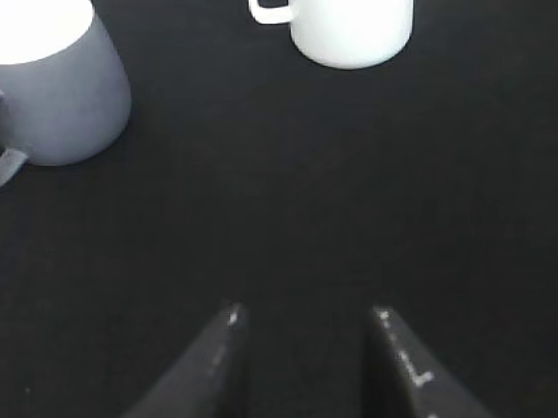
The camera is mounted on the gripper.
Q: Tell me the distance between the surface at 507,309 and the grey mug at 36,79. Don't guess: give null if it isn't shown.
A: roughly 274 mm
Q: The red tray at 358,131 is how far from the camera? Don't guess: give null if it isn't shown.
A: null
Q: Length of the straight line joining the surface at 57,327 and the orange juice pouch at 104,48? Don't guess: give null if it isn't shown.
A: null
